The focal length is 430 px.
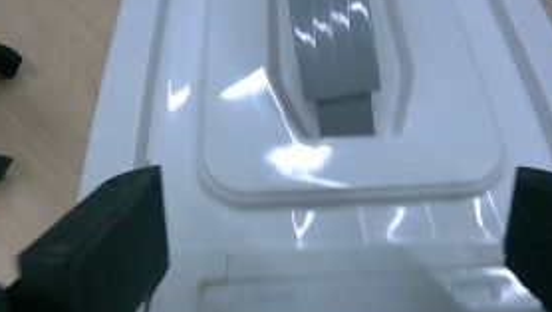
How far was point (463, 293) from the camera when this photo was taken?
0.134m

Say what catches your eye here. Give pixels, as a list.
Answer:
- grey handle (330, 18)

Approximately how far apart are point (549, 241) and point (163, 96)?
14.2 cm

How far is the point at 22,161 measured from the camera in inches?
11.78

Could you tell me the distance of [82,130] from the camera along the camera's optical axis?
0.312 metres

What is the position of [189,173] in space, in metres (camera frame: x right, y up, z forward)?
(-0.031, -0.007, 0.159)

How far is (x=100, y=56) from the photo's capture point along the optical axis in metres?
0.351

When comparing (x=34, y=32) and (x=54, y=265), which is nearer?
(x=54, y=265)

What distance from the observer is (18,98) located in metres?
0.331

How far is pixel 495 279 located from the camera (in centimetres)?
13.1

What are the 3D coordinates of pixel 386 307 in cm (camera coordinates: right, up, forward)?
(3.5, -4.8, 13.4)

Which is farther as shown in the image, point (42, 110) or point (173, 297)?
point (42, 110)

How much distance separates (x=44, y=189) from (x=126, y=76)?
0.501 feet

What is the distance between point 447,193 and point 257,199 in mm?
68

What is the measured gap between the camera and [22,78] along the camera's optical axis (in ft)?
1.120

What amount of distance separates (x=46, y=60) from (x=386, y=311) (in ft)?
1.085

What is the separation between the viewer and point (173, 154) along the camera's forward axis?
163mm

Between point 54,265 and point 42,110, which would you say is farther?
point 42,110
